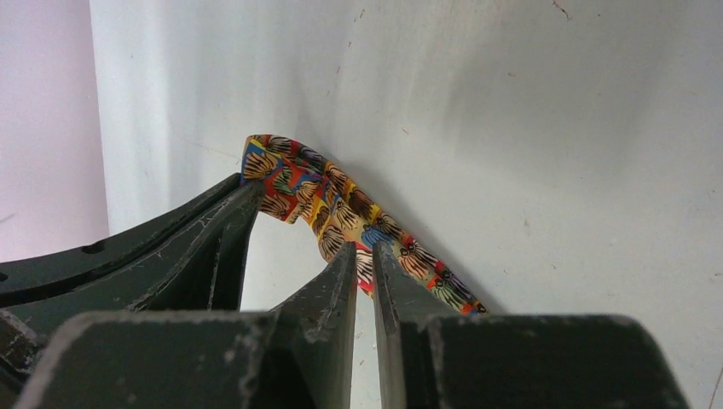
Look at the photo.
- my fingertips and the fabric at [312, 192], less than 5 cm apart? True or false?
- false
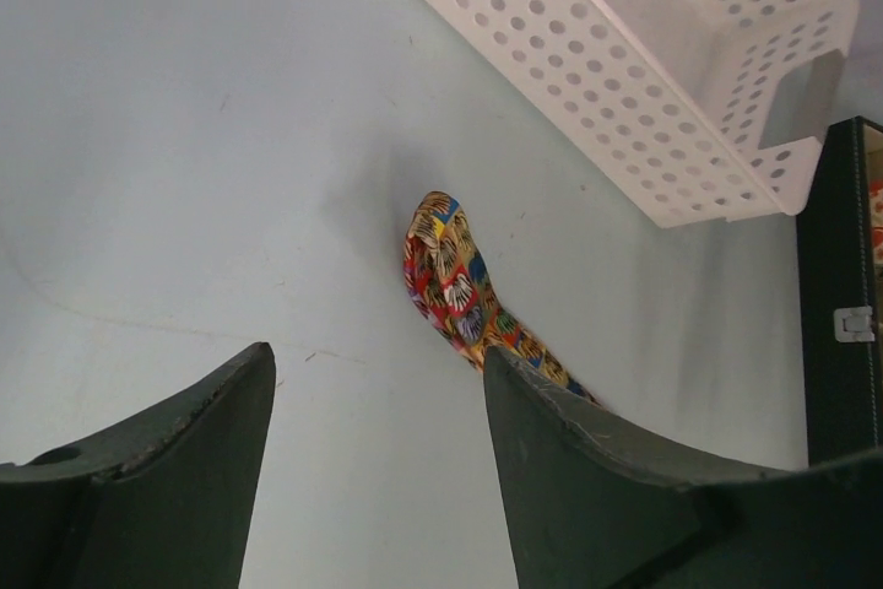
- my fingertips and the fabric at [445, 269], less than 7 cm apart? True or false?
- false
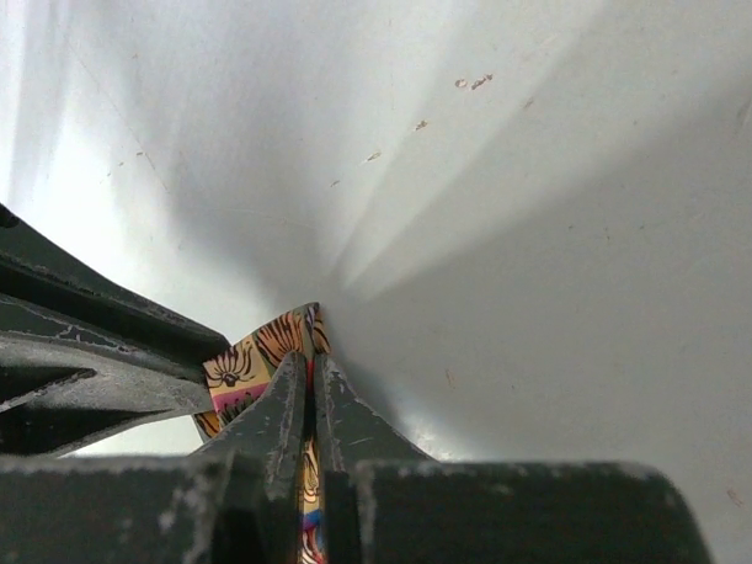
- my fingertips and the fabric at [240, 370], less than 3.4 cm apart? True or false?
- true
